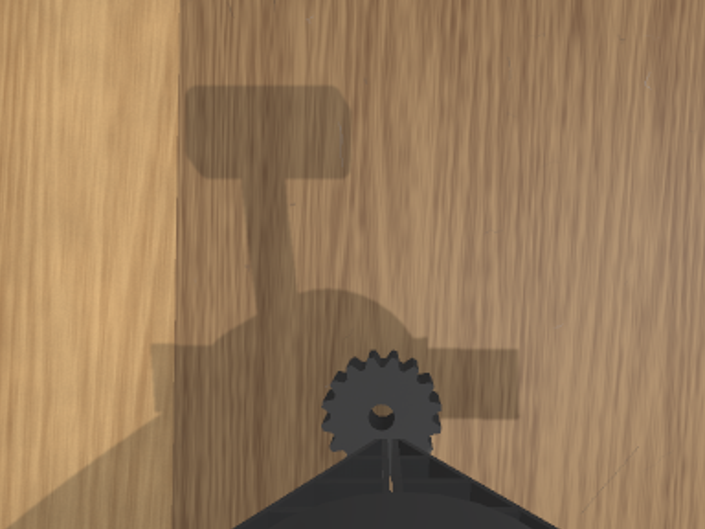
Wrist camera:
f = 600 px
[request] For this image, determine the depth of the gear seen at (380, 390). (in inches)
[reply] roughly 7.8 inches
[request] How far back from the lens is the spot at (8, 180)? (in inches)
[reply] roughly 9.0 inches
[request] Distance of the spot at (562, 212) from the lens? (in inches)
[reply] roughly 8.4 inches
[request] Is the spot at (612, 112) in excess of 13 inches from the lens? True or false?
[reply] false
